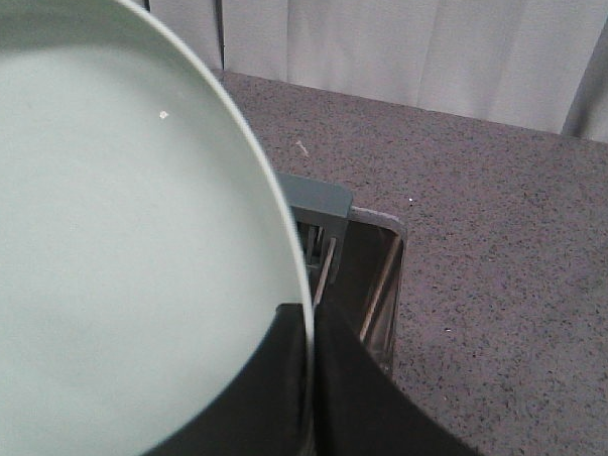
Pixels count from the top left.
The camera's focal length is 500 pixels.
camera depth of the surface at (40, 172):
15.7 cm
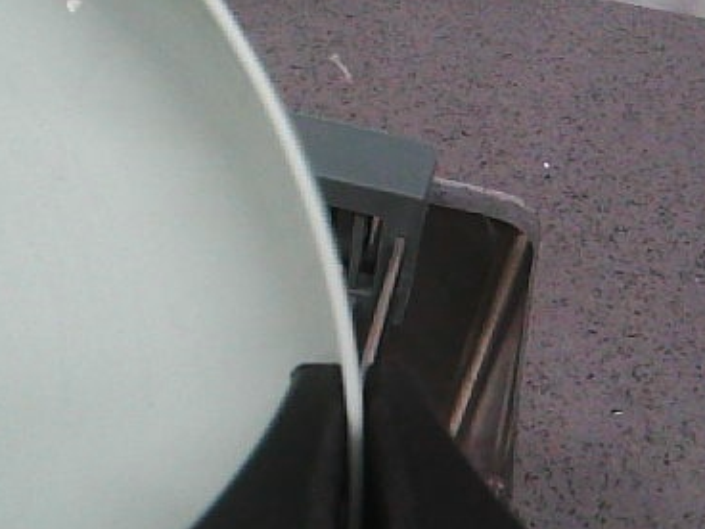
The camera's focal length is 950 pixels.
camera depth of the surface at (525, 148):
42.8 cm
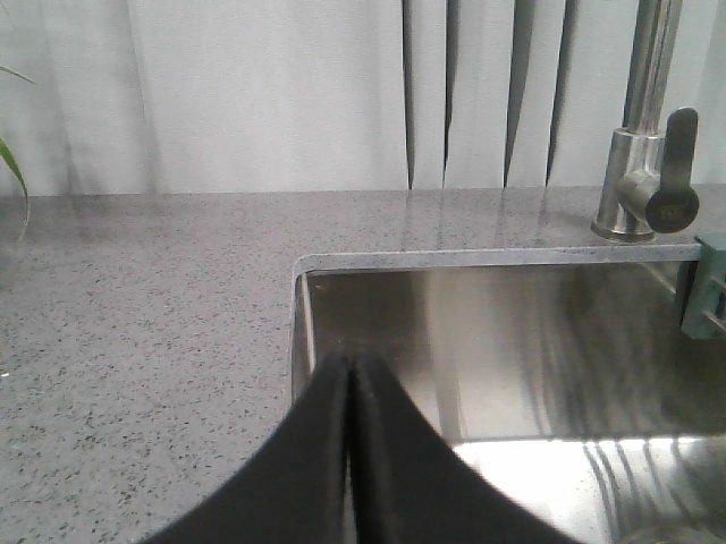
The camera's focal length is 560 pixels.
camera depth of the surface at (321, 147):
62.5 cm
